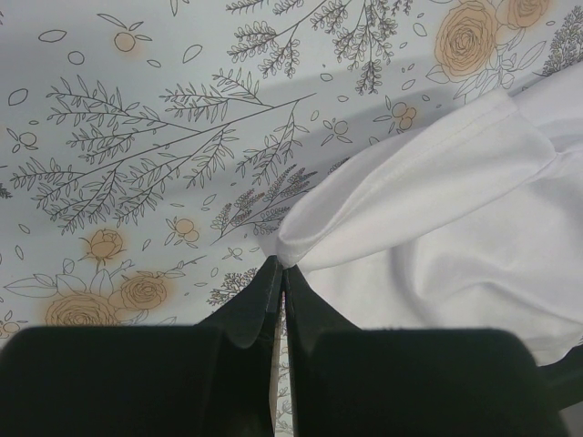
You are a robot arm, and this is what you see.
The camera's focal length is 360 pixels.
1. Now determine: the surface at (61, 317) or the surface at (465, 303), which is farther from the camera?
The surface at (465, 303).
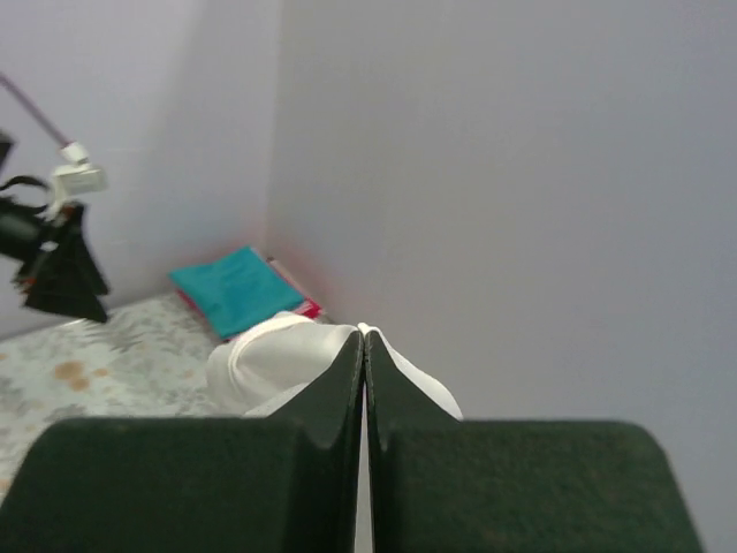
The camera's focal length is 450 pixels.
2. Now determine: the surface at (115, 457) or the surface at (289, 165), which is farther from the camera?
The surface at (289, 165).
